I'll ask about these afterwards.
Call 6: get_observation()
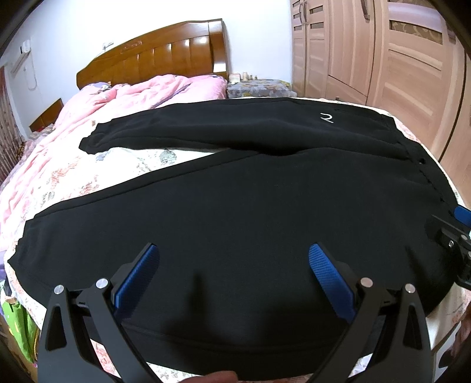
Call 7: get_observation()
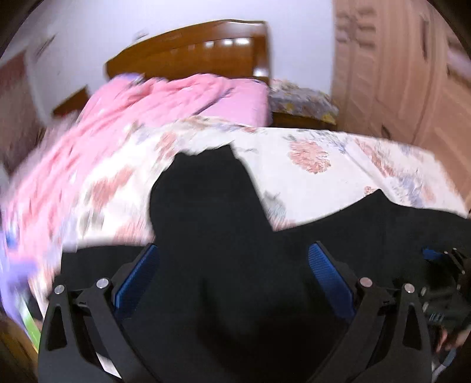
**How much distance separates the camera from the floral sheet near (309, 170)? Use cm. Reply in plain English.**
Seen from the camera, the floral sheet near (309, 170) lies at a depth of 31.5 centimetres.

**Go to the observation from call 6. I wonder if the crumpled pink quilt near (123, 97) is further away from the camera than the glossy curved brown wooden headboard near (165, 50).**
No.

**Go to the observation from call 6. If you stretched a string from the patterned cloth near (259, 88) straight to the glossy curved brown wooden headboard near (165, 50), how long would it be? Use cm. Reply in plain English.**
The segment joining the patterned cloth near (259, 88) and the glossy curved brown wooden headboard near (165, 50) has a length of 92.1 centimetres.

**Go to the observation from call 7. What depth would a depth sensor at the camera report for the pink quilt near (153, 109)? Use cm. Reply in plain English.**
As far as I can tell, the pink quilt near (153, 109) is 78.0 centimetres from the camera.

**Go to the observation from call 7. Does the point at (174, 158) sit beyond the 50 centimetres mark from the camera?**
No.

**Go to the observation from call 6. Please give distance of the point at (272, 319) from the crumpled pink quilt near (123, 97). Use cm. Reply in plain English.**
The distance from the point at (272, 319) to the crumpled pink quilt near (123, 97) is 138.3 centimetres.

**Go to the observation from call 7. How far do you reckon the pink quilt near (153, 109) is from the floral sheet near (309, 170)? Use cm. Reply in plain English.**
A straight line from the pink quilt near (153, 109) to the floral sheet near (309, 170) would be 81.9 centimetres long.

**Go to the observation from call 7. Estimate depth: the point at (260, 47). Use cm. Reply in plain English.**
The point at (260, 47) has a depth from the camera of 110.7 centimetres.

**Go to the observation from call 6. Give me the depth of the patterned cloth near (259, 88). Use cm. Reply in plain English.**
Looking through the camera, the patterned cloth near (259, 88) is about 121.0 centimetres away.

